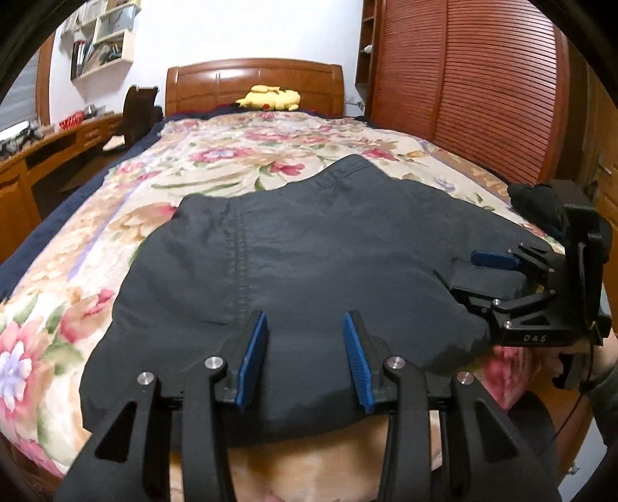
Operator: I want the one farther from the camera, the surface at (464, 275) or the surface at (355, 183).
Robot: The surface at (355, 183)
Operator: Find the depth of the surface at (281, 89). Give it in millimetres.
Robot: 1540mm
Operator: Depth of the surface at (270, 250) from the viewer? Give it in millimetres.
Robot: 184mm
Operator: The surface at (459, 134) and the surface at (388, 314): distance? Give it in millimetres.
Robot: 1198mm
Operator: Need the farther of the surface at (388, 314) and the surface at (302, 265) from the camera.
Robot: The surface at (302, 265)
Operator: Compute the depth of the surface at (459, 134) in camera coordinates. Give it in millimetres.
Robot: 873mm
